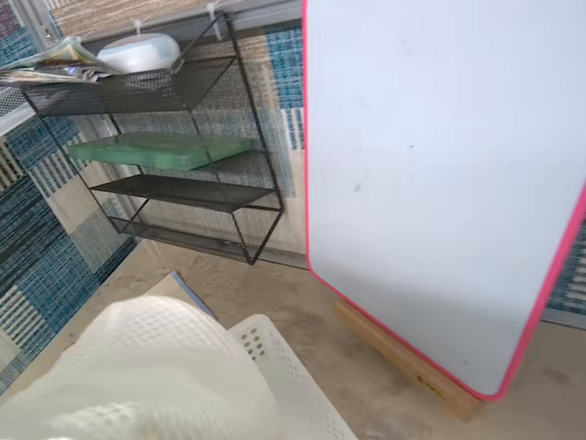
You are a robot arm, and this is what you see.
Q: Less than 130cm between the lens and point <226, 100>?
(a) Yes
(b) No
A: (a) Yes
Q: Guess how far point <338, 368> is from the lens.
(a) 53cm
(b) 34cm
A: (a) 53cm
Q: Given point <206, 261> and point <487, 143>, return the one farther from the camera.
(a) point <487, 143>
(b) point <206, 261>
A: (b) point <206, 261>
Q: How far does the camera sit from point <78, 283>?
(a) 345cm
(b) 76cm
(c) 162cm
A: (b) 76cm
